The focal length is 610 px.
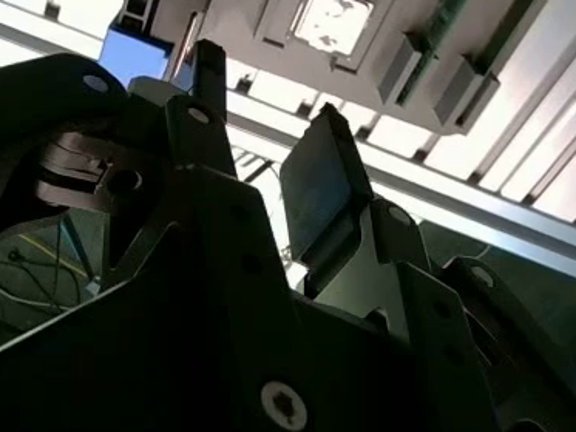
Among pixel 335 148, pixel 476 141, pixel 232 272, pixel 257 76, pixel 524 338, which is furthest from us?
pixel 476 141

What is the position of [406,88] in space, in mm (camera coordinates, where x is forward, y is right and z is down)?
(331, 63, -69)

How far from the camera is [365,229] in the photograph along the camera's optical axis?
4.74 inches

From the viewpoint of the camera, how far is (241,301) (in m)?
0.08

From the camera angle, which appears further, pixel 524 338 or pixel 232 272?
pixel 524 338

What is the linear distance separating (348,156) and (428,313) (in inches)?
1.96

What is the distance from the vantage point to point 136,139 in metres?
0.11

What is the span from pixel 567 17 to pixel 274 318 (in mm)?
329

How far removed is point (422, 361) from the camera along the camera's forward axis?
0.09 metres

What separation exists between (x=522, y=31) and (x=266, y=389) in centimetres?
32.1

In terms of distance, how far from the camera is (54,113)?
93mm

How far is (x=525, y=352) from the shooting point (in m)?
0.12

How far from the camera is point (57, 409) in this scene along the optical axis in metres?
0.06

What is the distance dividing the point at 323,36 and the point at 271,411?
28.3 cm

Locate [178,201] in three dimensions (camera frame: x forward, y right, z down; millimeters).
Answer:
(92, -17, -2)

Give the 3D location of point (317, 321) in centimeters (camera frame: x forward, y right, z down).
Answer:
(9.1, 0.4, 1.5)

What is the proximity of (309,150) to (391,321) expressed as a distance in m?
0.06

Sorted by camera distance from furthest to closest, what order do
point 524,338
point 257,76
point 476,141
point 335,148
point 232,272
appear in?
point 476,141 > point 257,76 > point 335,148 > point 524,338 > point 232,272

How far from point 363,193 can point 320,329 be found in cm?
4.4

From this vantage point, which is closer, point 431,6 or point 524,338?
point 524,338

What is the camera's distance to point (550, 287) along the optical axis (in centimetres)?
157.8

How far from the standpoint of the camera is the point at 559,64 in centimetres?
35.8

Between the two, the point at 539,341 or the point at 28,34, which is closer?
the point at 539,341
